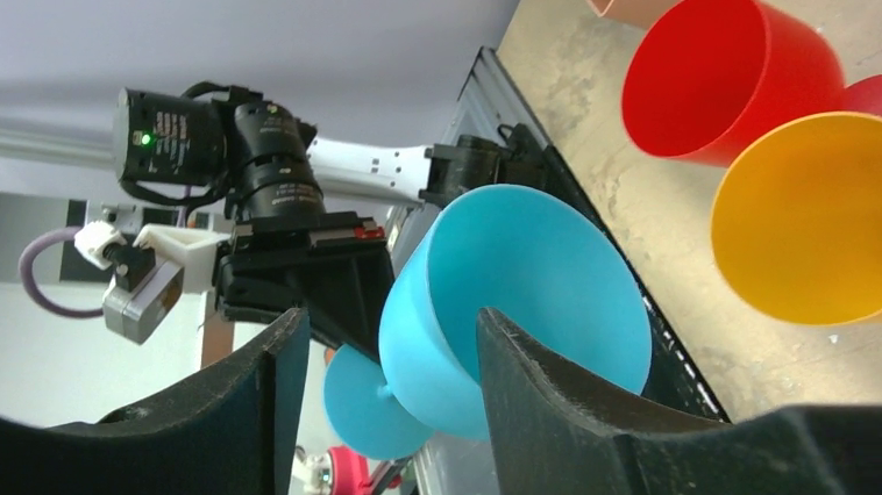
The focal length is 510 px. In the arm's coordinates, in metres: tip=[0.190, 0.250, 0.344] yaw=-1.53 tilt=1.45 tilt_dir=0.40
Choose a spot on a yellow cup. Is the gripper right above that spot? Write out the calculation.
Yellow cup: at (797, 201)
Going straight down, the gripper lands at: (427, 312)
Offset right in the picture ≈ -0.001 m
Offset up in the picture ≈ 0.066 m
Picture right, in the arm's axes = (cos(yaw), sin(yaw)) = (cos(-1.53), sin(-1.53)) = (0.041, -0.999)
Picture up, in the arm's axes = (-sin(yaw), cos(yaw)) = (0.999, 0.041)
Move = offset right * picture right + offset up * picture up = -0.001 * (0.041, -0.999) + 0.066 * (0.999, 0.041) = (0.066, 0.004) m
Goal = tip + move = (0.190, 0.250) + (0.066, 0.004) = (0.256, 0.254) m
Length of the move = sqrt(0.066^2 + 0.004^2) = 0.066 m
Lined up (within 0.02 m)? 0.066 >= 0.02, so no
